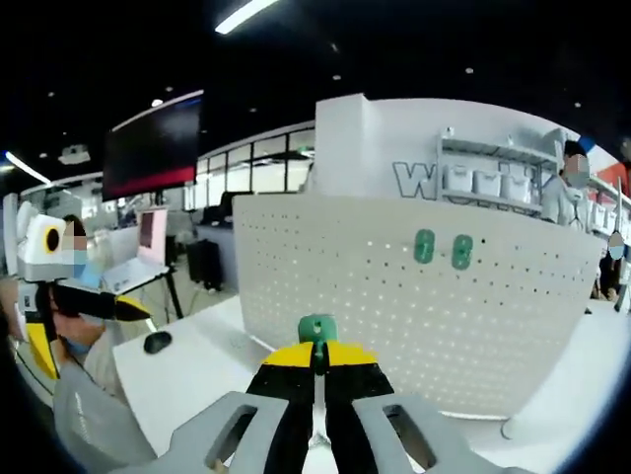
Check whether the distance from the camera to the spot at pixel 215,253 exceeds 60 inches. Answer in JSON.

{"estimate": true}

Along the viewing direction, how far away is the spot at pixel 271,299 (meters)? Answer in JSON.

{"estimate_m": 0.43}

